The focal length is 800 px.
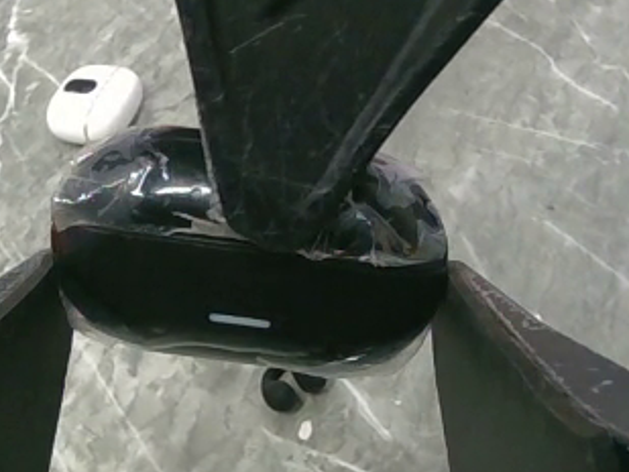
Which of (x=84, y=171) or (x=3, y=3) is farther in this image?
(x=3, y=3)

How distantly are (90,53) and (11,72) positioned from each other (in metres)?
0.049

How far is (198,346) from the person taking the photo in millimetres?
132

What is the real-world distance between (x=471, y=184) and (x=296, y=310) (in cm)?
28.2

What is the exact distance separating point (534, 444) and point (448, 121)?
1.130 ft

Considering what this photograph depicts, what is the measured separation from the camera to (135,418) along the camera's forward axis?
1.055 ft

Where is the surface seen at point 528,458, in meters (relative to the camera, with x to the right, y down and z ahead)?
(0.025, 0.026, 0.097)

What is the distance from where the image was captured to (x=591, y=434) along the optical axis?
0.255 ft

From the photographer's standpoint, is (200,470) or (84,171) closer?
(84,171)

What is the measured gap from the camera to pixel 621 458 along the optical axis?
71 millimetres

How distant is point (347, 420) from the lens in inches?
12.50

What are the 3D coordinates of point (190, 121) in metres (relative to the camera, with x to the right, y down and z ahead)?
(-0.069, -0.064, 0.437)

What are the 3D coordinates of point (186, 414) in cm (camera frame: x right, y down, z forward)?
(-5.1, 7.1, 32.2)

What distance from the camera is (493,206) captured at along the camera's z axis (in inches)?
15.14

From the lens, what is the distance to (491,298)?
0.401ft

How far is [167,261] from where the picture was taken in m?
0.124

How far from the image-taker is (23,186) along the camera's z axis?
0.411m

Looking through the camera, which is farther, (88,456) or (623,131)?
(623,131)

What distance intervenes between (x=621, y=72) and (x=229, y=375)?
27.8cm

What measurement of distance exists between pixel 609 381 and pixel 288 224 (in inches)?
1.81

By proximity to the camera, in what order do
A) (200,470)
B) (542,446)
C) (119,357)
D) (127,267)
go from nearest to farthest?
(542,446), (127,267), (200,470), (119,357)

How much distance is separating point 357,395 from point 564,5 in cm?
29.9

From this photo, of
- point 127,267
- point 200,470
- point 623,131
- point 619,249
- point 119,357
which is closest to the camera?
point 127,267
